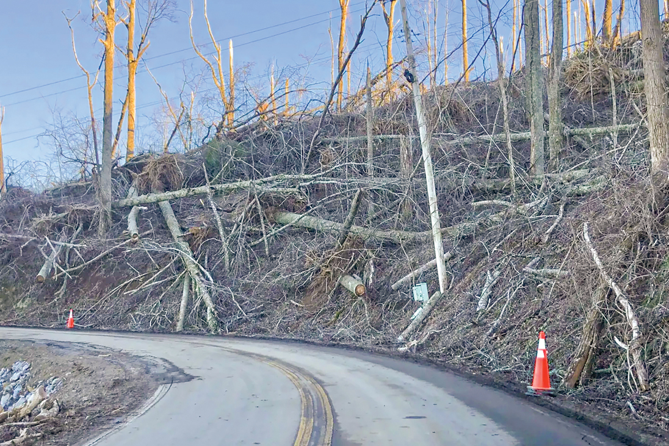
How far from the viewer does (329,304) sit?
58.3 ft

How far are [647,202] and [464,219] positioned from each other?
786 cm

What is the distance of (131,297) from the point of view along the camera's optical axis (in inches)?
847

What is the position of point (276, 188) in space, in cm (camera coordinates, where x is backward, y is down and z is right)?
(-2182, -131, -217)

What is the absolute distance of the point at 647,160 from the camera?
11.2 m

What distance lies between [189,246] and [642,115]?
16.1 metres

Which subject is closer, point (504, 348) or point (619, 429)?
point (619, 429)

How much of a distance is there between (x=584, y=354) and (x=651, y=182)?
327cm

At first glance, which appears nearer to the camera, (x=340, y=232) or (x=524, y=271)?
(x=524, y=271)

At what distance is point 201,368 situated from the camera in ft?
37.7

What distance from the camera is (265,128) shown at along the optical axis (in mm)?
25709

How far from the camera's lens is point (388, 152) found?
22.1 metres

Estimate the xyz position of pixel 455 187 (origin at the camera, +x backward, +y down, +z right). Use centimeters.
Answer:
(-1889, -118, 394)

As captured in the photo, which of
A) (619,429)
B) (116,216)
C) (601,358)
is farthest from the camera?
(116,216)

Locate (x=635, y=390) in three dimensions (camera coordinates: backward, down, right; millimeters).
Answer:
(-7467, 2174, 3902)

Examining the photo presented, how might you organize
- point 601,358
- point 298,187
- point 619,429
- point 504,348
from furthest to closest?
point 298,187
point 504,348
point 601,358
point 619,429

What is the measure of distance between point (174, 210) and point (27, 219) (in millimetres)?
6606

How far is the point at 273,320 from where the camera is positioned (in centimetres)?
1810

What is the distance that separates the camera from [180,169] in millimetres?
26433

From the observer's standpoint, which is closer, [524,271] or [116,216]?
[524,271]

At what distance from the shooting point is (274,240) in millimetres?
22046

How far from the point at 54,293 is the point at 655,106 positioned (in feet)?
73.4

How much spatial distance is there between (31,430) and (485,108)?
67.3 ft
